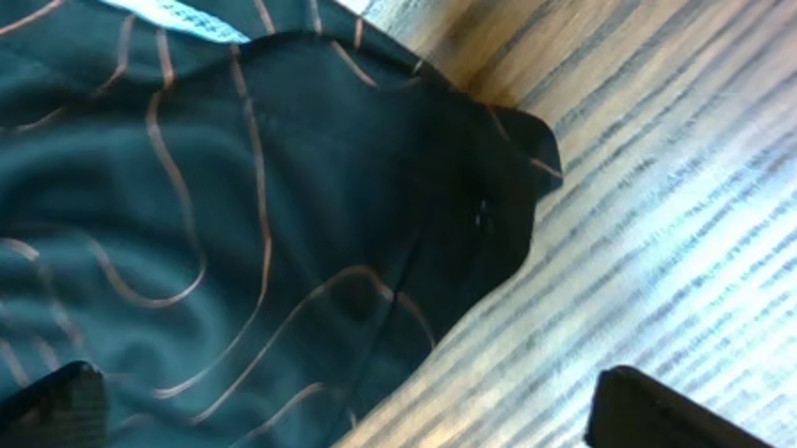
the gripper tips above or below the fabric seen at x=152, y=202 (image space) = below
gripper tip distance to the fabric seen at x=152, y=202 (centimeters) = 7
